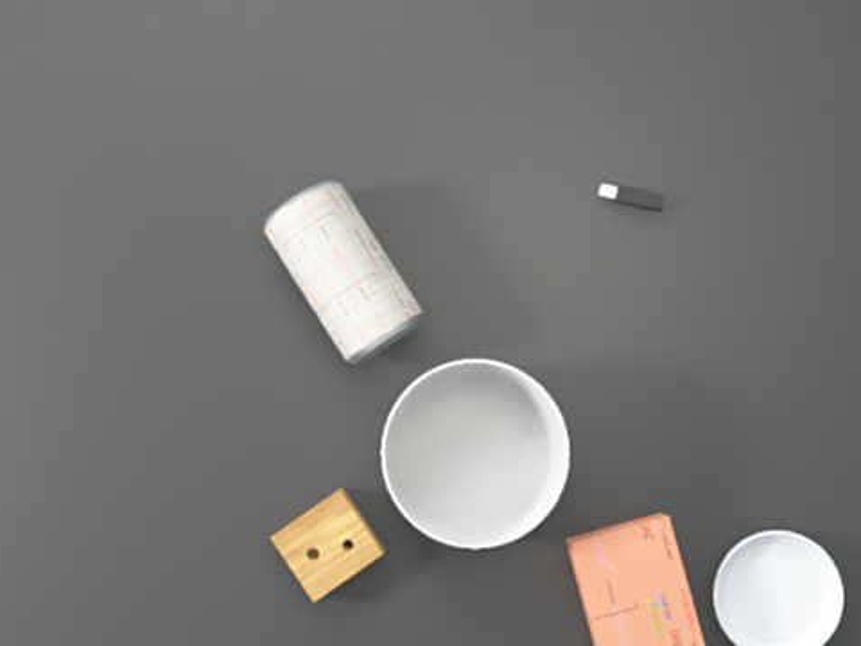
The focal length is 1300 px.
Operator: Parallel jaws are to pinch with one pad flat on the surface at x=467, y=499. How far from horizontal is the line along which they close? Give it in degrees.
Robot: 90 deg.
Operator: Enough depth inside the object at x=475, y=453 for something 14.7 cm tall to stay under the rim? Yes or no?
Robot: No.
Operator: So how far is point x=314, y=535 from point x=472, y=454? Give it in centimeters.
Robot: 13.0 cm.
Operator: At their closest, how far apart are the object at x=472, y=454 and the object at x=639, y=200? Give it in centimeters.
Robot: 15.5 cm.
